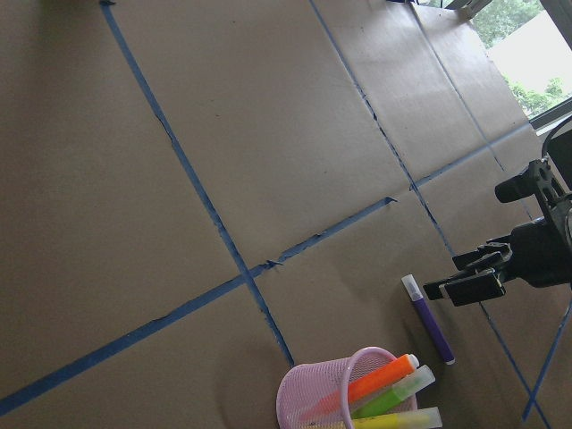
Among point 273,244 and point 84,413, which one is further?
point 273,244

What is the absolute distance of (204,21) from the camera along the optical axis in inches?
21.42

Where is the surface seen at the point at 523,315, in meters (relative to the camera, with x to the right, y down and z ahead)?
(0.442, 0.184, 0.770)

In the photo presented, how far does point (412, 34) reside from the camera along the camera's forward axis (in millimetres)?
954

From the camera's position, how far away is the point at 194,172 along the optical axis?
1.458ft

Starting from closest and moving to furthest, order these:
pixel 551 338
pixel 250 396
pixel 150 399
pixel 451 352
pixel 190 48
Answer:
pixel 150 399 < pixel 250 396 < pixel 190 48 < pixel 451 352 < pixel 551 338

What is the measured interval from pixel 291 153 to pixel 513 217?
618mm

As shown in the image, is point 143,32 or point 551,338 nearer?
point 143,32

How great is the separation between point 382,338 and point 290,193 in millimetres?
215

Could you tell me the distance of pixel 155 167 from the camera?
417mm

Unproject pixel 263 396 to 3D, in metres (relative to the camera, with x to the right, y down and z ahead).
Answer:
(-0.022, 0.171, 0.394)

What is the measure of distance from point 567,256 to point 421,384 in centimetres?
21.4

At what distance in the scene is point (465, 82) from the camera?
1045mm

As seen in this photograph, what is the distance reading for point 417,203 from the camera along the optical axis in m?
0.69

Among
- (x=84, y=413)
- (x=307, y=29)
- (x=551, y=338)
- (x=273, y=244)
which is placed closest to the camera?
(x=84, y=413)

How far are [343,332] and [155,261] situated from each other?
0.23m

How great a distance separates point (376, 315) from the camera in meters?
0.53

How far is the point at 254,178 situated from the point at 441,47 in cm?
78.7

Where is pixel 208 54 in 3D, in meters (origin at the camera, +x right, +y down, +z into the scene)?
(-0.098, -0.204, 0.525)

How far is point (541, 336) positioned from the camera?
2.561 feet

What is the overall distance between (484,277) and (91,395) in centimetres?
40.6

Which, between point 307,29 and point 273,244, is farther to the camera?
point 307,29

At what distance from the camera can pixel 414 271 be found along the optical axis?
617 millimetres
